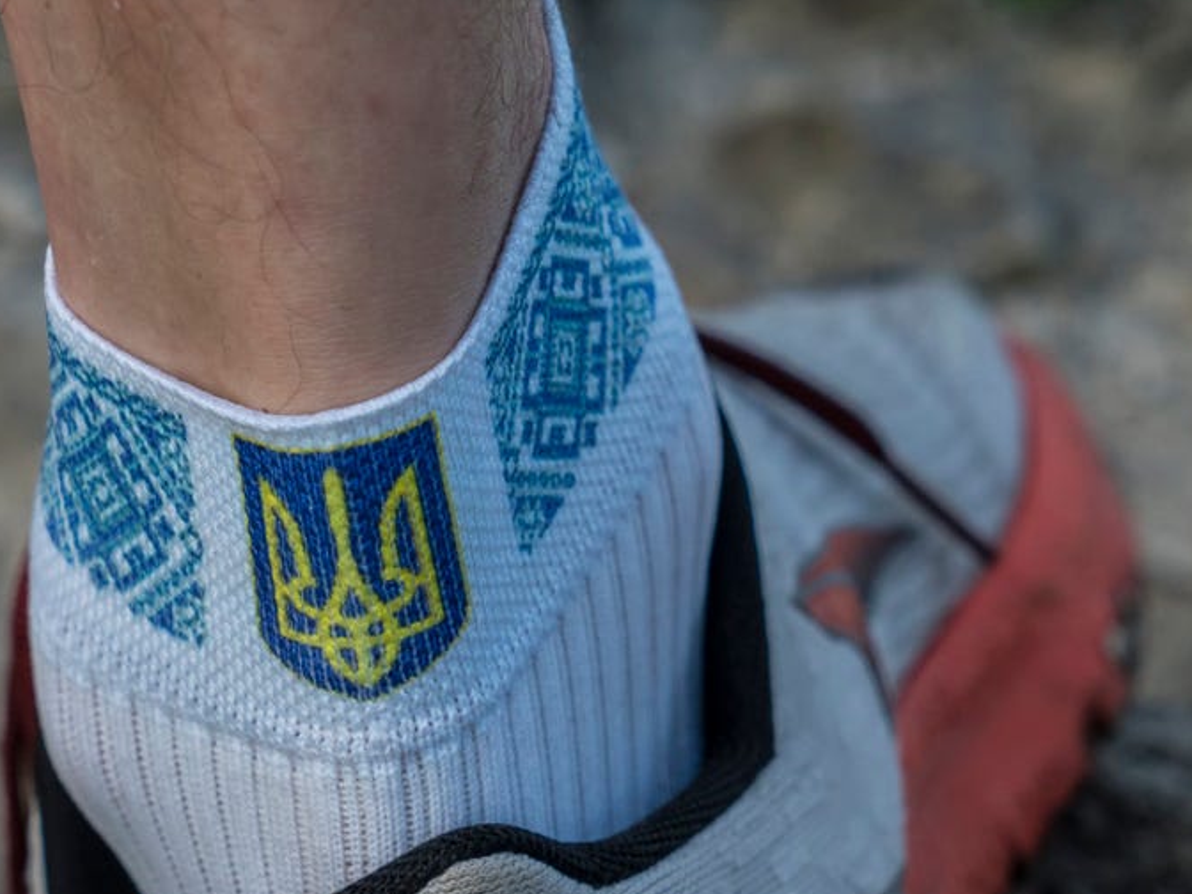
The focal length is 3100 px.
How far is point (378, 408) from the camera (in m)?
0.359
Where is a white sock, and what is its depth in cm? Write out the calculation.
Pixel: (382, 582)
Edge pixels: (77, 800), (694, 355)
Span in the image = √((694 − 77)² + (800 − 355)²) = 761 px
Real span ≈ 9.4 cm
Distance = focal length × real span ÷ span in the image = 3100 × 9.4 ÷ 761 = 38.3 cm
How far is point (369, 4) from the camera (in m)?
0.330
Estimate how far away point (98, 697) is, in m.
0.386
